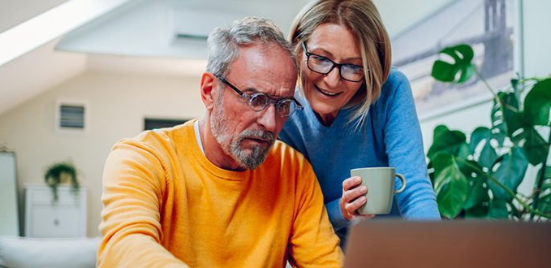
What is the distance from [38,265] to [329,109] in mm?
2564

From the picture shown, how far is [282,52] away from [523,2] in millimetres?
2095

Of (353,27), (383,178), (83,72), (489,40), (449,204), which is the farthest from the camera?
(83,72)

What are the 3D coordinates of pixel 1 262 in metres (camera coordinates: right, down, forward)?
(-1.54, 0.72, 3.39)

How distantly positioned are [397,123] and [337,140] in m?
0.18

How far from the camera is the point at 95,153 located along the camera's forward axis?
8301 mm

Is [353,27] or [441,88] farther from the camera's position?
[441,88]

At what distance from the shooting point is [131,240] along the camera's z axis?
94cm

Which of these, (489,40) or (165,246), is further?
(489,40)

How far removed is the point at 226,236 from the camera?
4.22 feet

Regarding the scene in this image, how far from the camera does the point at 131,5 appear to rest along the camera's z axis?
6.93 metres

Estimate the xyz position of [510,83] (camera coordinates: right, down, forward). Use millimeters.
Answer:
(1123, -242, 2844)

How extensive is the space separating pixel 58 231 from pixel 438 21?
5544 mm

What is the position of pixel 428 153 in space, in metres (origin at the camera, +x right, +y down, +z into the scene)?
(0.69, 0.09, 2.69)

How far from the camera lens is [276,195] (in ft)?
4.56

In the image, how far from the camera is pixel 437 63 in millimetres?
2670

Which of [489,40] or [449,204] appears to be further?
[489,40]

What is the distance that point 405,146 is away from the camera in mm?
1428

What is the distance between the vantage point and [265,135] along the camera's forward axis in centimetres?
126

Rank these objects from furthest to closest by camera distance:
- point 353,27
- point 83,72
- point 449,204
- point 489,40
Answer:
point 83,72 → point 489,40 → point 449,204 → point 353,27

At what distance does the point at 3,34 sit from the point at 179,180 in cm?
492

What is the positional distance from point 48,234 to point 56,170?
82 cm

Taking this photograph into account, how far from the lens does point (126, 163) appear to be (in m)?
1.13
